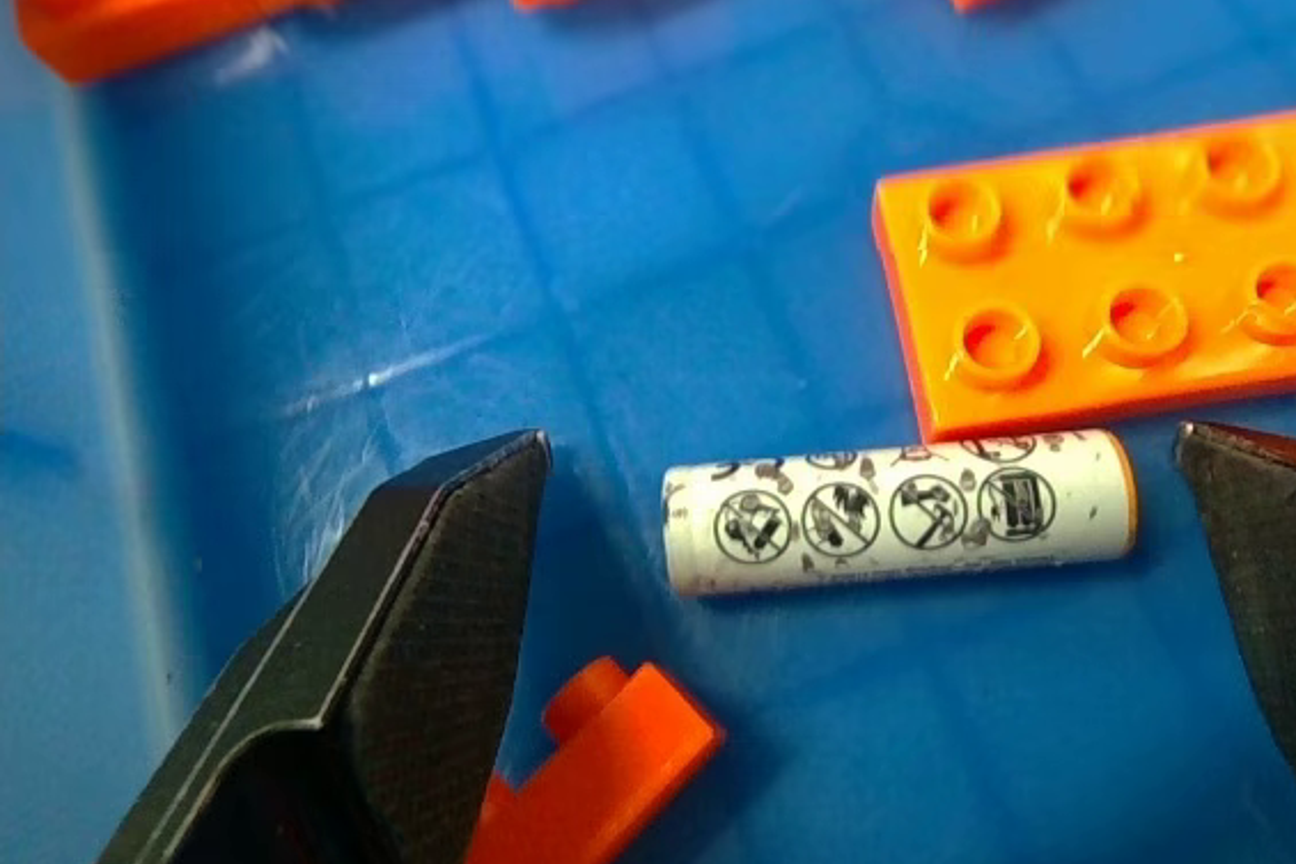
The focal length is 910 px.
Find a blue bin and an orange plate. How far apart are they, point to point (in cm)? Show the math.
Blue bin: pixel (205, 425), depth: about 11.0 cm
Orange plate: pixel (1191, 262), depth: about 10.2 cm
Offset in the image plane: about 11.8 cm
Depth offset = 11.0 - 10.2 = 0.8 cm
Straight-line distance = sqrt(offset in the image plane^2 + depth offset^2) = sqrt(11.8^2 + 0.8^2) = 11.8 cm
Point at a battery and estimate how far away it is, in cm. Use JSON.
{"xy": [900, 512], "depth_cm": 9.3}
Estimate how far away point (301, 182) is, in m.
0.123
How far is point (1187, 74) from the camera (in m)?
0.121
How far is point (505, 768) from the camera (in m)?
0.096
